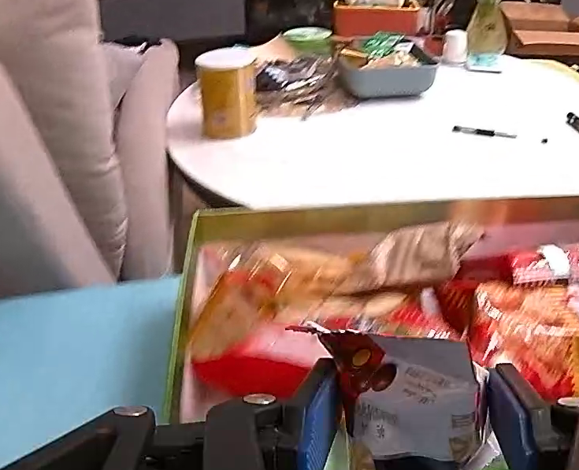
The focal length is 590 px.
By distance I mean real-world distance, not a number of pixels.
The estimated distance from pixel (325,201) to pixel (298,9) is 68in.
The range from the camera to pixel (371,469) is 5in.
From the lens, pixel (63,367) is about 14in away.
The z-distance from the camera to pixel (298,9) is 86in.
